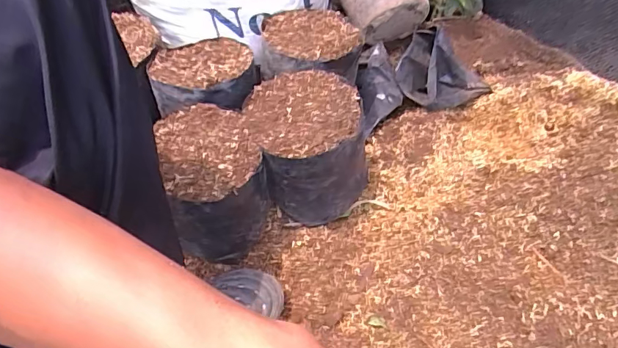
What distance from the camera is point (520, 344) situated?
481 millimetres

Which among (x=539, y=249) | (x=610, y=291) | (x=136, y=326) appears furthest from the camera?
(x=539, y=249)

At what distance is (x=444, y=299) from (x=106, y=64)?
1.533 feet

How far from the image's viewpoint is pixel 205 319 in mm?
224

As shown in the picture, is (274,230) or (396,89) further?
(396,89)

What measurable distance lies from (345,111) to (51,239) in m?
0.41

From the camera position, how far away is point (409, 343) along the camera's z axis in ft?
1.73

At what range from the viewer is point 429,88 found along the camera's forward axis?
809 millimetres

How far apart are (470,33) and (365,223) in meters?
0.53

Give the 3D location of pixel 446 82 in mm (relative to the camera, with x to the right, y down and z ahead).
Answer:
(251, -166, 809)

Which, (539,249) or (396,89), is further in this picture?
(396,89)

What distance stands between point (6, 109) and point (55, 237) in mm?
112

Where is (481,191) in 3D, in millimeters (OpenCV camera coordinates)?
(242, 24, 623)

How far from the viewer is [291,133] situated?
570 millimetres

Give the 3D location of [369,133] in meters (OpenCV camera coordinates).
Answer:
(0.101, -0.067, 0.744)

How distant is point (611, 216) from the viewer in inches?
20.80

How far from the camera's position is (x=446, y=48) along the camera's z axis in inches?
30.34

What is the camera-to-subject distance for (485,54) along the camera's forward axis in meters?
0.93

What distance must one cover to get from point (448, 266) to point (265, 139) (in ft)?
0.94

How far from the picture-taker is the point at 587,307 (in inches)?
18.31

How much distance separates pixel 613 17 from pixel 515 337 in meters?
0.62

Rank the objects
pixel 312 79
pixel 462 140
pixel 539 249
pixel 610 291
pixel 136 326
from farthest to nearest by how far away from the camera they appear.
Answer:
pixel 462 140 → pixel 312 79 → pixel 539 249 → pixel 610 291 → pixel 136 326

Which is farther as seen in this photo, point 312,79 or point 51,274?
point 312,79
